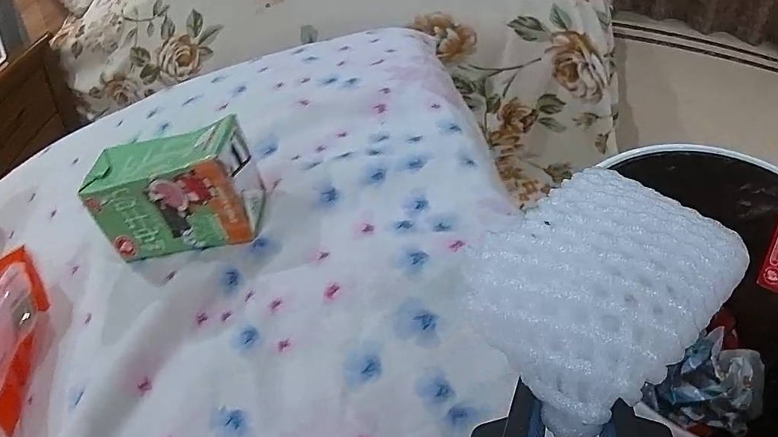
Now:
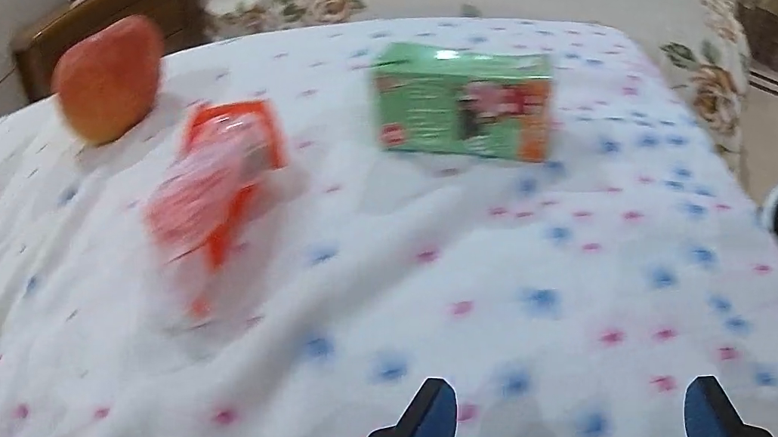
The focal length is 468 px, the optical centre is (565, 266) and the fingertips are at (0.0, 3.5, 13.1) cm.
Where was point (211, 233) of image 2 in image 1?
out of view
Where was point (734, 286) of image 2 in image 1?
[460, 359]
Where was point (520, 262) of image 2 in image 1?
[216, 379]
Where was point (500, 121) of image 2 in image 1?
[194, 212]
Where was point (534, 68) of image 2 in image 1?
[205, 145]
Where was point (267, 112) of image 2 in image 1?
[27, 257]
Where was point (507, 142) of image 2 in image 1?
[211, 229]
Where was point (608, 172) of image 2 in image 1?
[322, 232]
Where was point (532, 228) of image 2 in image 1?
[227, 334]
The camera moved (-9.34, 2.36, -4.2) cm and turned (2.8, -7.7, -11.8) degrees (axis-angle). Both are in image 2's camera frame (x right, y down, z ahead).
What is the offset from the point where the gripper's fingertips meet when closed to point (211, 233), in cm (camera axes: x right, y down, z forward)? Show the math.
In image 1: out of view, so can't triangulate
Depth: about 13.7 cm
Right of the camera: about -13.2 cm
Down from the camera: about -1.2 cm
Offset = (right, down, depth) - fingertips = (-13.2, -1.2, 13.7) - (0.0, 3.5, 13.1) = (-13.2, -4.7, 0.6) cm
Would the fingertips close on that exact spot? no
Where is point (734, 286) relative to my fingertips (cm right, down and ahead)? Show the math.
In image 1: (460, 359)
Lens distortion: small
Without the rotation = (460, 359) rotated by (-2.8, 7.7, 11.8) degrees = (505, 364)
Parallax in x = 505 - 734 = -229 px
Pixels from centre = 505 - 565 = -60 px
Depth = (focal length * move right - pixels from centre * move ahead) / parallax = (468 * (-9.34) - (-60) * (-4.2)) / (-229) = (-4371.12 - 252) / (-229) = -4623.12 / (-229) = 20.2 cm
Right of the camera: about 7.6 cm
Down from the camera: about 0.9 cm
Offset = (right, down, depth) - fingertips = (7.6, 0.9, 20.2) - (0.0, 3.5, 13.1) = (7.6, -2.6, 7.1) cm
Would the fingertips close on that exact spot? no
